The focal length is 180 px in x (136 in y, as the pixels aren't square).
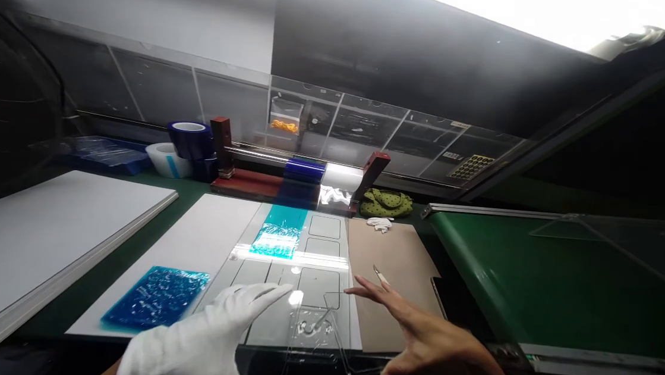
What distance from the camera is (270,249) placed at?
1.750ft

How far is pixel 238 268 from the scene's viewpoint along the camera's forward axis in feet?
1.52

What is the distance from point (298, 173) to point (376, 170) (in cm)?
27.1

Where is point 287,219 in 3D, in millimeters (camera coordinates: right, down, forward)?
(-155, 147, 622)

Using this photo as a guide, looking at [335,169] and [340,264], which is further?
[335,169]

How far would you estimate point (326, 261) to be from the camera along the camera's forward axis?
549 millimetres

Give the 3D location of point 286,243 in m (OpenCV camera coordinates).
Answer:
(-0.145, 0.234, 0.562)

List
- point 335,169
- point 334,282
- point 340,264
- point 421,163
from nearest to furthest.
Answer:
point 334,282 → point 340,264 → point 335,169 → point 421,163

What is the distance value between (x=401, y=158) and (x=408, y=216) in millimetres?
407

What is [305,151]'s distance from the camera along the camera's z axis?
731 mm

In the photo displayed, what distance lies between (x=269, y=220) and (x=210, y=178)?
35.2 centimetres

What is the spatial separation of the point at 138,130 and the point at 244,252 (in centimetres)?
76.9

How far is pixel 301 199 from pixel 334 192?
0.427ft

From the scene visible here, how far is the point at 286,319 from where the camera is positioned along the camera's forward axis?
0.39m

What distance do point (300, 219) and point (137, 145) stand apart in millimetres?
756

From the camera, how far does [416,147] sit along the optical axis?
73.1 cm

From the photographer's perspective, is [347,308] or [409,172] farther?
[409,172]

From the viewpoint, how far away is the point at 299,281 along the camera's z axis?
1.568ft

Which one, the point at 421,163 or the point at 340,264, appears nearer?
the point at 340,264

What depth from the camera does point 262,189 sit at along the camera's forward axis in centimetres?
67.9

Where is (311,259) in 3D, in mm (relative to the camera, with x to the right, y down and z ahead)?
(-65, 288, 539)

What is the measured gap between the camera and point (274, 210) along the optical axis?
62.4 cm

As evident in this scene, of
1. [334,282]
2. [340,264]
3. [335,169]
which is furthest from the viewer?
[335,169]
